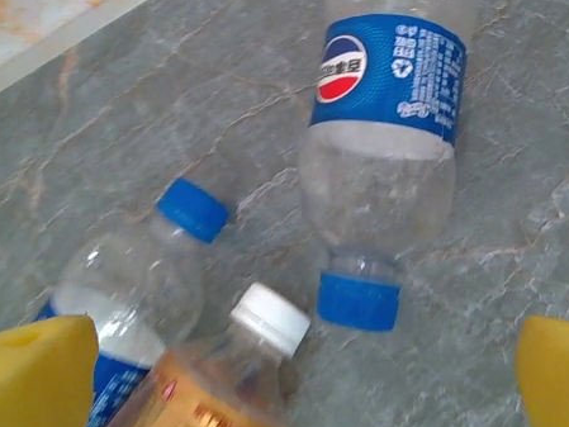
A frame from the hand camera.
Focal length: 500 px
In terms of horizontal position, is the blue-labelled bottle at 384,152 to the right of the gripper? yes
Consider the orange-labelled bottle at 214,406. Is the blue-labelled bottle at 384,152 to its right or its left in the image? right
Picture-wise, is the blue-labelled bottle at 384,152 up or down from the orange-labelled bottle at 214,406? up
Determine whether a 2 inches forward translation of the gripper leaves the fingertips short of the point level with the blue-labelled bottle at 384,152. yes
